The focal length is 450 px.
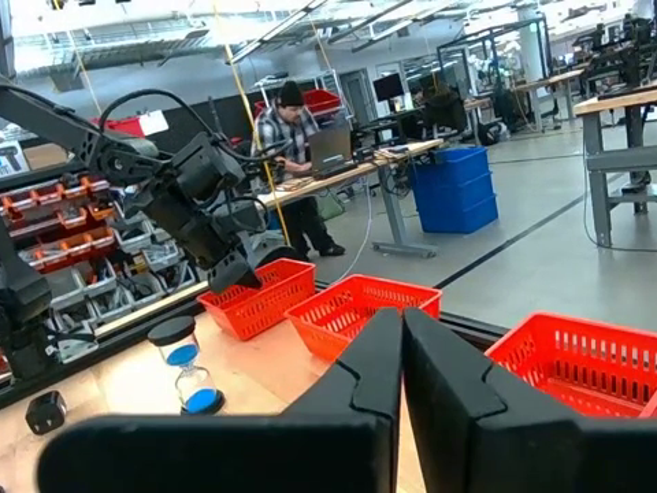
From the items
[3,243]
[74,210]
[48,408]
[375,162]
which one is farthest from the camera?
[375,162]

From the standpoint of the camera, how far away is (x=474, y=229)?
3090 millimetres

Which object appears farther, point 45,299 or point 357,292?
point 45,299

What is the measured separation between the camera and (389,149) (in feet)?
9.644

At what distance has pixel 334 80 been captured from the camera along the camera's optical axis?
4622mm

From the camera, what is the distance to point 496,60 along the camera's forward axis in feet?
15.473

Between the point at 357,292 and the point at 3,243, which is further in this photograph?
the point at 3,243

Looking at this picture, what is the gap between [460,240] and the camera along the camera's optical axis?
302.4 cm

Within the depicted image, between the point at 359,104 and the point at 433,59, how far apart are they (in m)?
1.017

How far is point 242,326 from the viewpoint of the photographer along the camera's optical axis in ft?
1.956

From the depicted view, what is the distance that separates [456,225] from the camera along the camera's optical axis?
3105 mm

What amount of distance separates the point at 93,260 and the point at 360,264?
5.445 ft

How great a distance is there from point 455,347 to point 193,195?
527 mm

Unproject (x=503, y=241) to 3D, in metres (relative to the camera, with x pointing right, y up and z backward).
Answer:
(1.121, 0.031, -2.768)

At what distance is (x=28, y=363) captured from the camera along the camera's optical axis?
0.643 meters

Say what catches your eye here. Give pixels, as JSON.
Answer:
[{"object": "person", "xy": [288, 130]}]

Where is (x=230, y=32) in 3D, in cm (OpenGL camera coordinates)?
(-96.4, 213.0, -447.5)

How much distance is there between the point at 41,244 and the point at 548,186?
350.1 centimetres
